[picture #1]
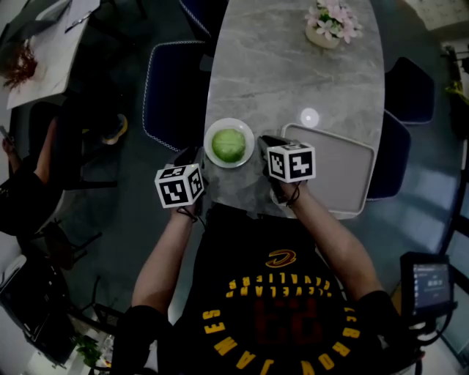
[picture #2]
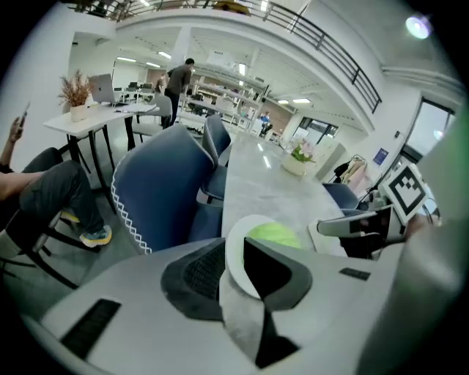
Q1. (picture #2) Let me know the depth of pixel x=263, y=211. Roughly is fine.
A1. 0.3m

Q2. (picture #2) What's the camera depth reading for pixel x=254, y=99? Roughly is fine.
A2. 2.1m

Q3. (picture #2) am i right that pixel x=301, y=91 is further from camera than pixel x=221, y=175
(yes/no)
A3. yes

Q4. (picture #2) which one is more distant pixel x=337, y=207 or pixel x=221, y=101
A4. pixel x=221, y=101

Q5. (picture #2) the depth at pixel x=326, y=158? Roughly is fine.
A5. 3.1m

